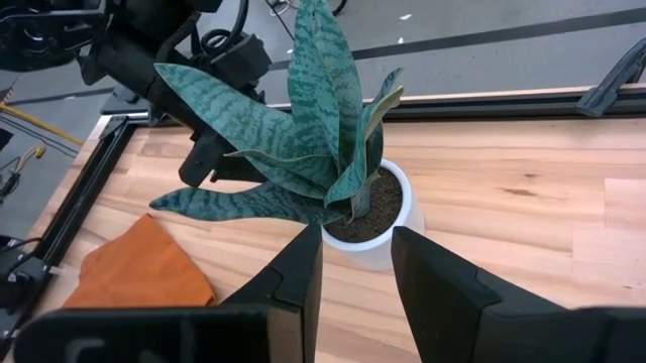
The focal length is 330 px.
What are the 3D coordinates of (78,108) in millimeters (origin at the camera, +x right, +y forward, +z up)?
(-2349, 3156, 736)

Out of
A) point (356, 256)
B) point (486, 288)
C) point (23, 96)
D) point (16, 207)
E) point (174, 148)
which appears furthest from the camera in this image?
point (23, 96)

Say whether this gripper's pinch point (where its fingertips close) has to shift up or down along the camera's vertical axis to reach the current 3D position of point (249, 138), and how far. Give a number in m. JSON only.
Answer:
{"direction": "up", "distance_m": 0.051}

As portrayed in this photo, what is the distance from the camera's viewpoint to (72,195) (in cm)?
65.9

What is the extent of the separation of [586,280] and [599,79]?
4.193ft

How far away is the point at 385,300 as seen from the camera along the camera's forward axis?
0.323 m

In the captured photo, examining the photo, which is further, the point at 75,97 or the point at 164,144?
the point at 75,97

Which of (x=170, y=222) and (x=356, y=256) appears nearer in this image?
(x=356, y=256)

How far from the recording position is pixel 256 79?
0.326 meters

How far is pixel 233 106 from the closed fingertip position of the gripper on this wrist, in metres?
0.166

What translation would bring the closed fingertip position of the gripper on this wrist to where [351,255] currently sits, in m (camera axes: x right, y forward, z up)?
(0.018, 0.194, -0.048)

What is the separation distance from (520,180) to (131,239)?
538mm

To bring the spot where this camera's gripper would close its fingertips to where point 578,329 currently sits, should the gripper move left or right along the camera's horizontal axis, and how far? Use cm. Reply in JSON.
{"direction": "right", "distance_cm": 2.2}

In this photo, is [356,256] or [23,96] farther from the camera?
[23,96]

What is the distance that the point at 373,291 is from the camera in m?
0.332

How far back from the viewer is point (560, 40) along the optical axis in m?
1.298

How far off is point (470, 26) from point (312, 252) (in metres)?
1.769

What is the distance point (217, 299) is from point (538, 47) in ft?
5.036

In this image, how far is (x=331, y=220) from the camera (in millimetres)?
252

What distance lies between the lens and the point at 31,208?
2.750 m

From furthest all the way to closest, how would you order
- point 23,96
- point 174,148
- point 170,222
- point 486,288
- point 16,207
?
point 23,96 > point 16,207 > point 174,148 > point 170,222 > point 486,288

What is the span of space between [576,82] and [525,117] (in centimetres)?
115.9

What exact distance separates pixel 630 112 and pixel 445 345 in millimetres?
358

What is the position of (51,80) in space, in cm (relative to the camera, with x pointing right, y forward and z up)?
(-321.1, 389.1, 124.6)

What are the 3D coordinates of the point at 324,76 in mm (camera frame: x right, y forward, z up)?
(3, 200, 66)

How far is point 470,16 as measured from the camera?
154.9cm

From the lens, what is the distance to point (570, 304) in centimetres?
26.0
